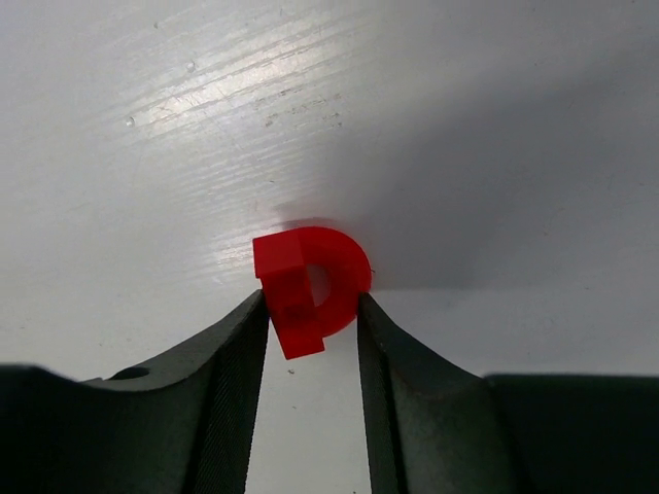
Q1. What's the camera's distance to point (256, 164)?
[A] 13.7 cm
[B] 6.3 cm
[C] 2.9 cm
[D] 1.3 cm
A1. A

Q2. Is it more than 10 cm from the camera to point (120, 252)?
[A] No
[B] Yes
A2. B

Q3. I want to know how far point (492, 352) is from the camera.
[A] 15.9 cm
[B] 27.8 cm
A3. A

